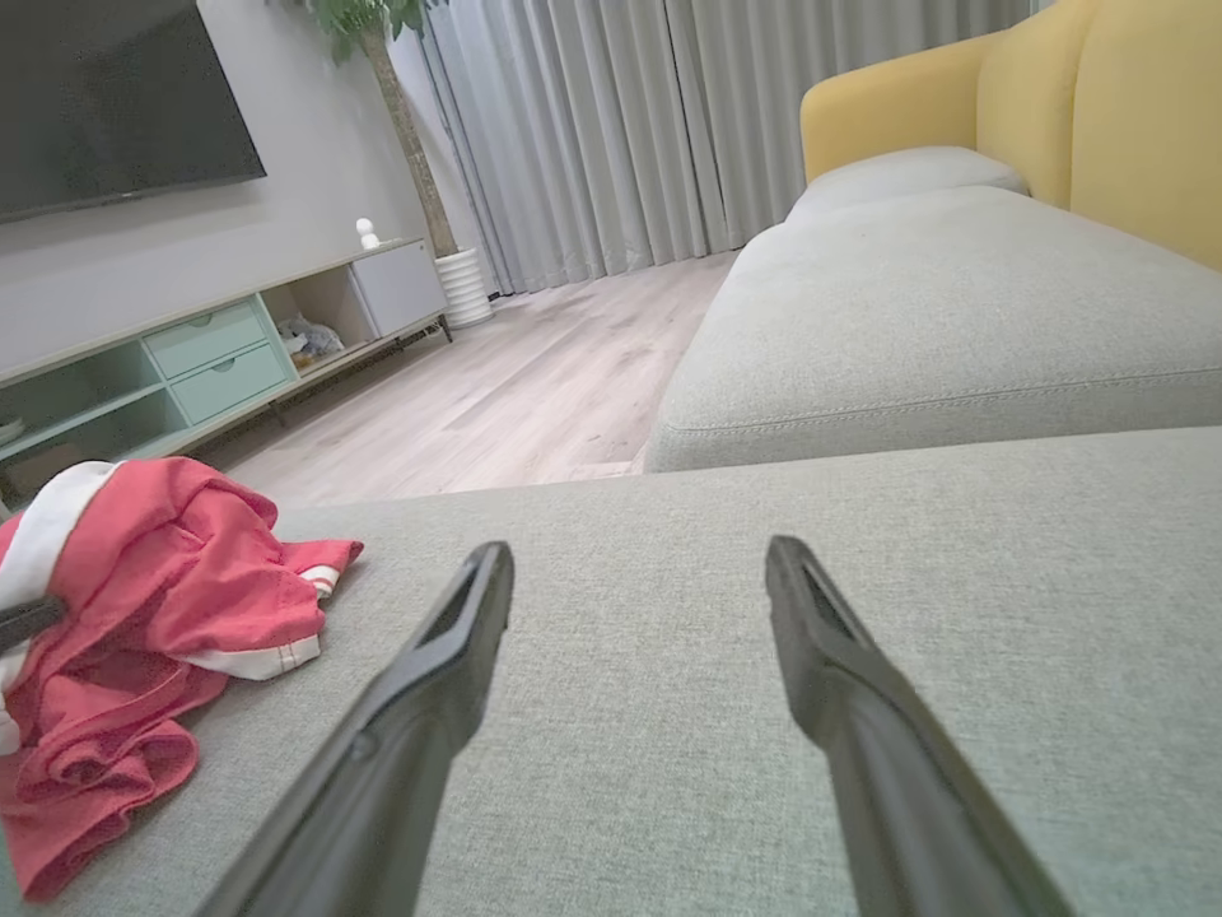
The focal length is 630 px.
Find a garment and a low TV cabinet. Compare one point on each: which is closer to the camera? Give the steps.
Garment: pixel (158, 573), depth ~ 28.7 cm
Low TV cabinet: pixel (158, 369), depth ~ 181.8 cm
Comparison: 28.7 < 181.8
Answer: garment
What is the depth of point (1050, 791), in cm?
16.0
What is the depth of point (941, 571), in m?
0.244
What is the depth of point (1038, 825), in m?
0.153
